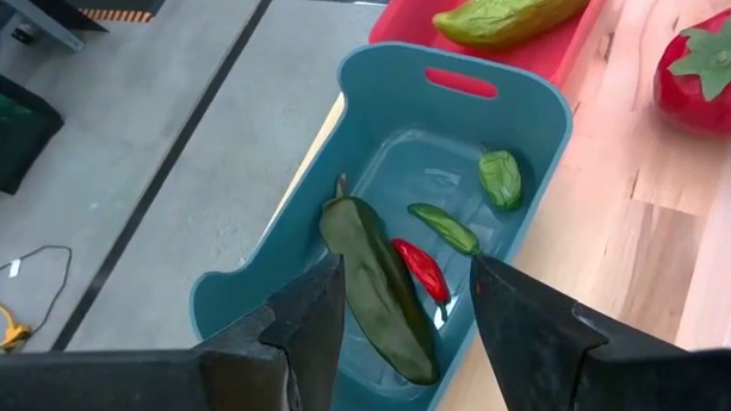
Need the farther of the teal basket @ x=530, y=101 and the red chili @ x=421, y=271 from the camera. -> The red chili.
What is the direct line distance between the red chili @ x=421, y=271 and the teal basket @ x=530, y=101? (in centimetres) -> 11.7 centimetres.
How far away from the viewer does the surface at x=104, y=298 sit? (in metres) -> 1.444 metres.
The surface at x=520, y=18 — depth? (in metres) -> 0.267 metres.
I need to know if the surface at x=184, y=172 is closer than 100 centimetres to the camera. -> No.
